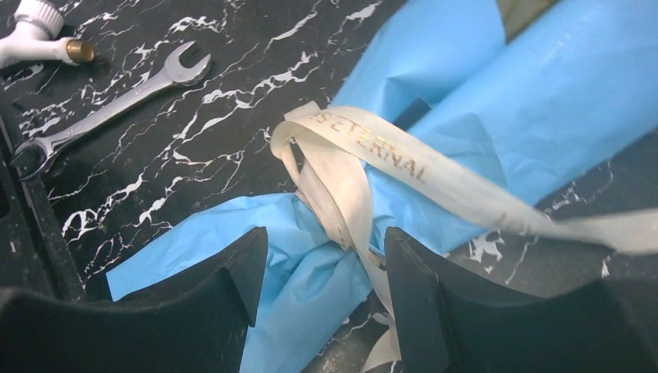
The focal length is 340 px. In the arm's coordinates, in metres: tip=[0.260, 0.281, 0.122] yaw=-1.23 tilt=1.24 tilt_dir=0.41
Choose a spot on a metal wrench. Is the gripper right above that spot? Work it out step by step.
Metal wrench: at (42, 148)
Where the gripper would land: (329, 248)
Error right in the image ≈ -0.299 m
Error up in the image ≈ 0.122 m
Image right, in the arm's axes = (cos(yaw), sin(yaw)) = (cos(-1.23), sin(-1.23)) = (0.334, -0.942)
Image up, in the arm's axes = (-sin(yaw), cos(yaw)) = (0.942, 0.334)
Move = error right × image right + error up × image up = -0.299 × (0.334, -0.942) + 0.122 × (0.942, 0.334) = (0.015, 0.322) m
Goal = tip + move = (0.260, 0.281) + (0.015, 0.322) = (0.275, 0.603) m
Length of the move = √(0.015² + 0.322²) = 0.322 m
Lined up (within 0.02 m)? 0.322 ≥ 0.02, so no
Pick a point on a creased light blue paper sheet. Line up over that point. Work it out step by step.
Creased light blue paper sheet: at (549, 110)
Where the gripper would land: (329, 248)
Error right in the image ≈ 0.113 m
Error up in the image ≈ 0.054 m
Image right, in the arm's axes = (cos(yaw), sin(yaw)) = (cos(-1.23), sin(-1.23)) = (0.334, -0.942)
Image up, in the arm's axes = (-sin(yaw), cos(yaw)) = (0.942, 0.334)
Move = error right × image right + error up × image up = 0.113 × (0.334, -0.942) + 0.054 × (0.942, 0.334) = (0.089, -0.088) m
Goal = tip + move = (0.260, 0.281) + (0.089, -0.088) = (0.349, 0.193) m
Length of the move = √(0.089² + (-0.088)²) = 0.125 m
Lined up before moving (within 0.02 m)? 0.125 ≥ 0.02, so no
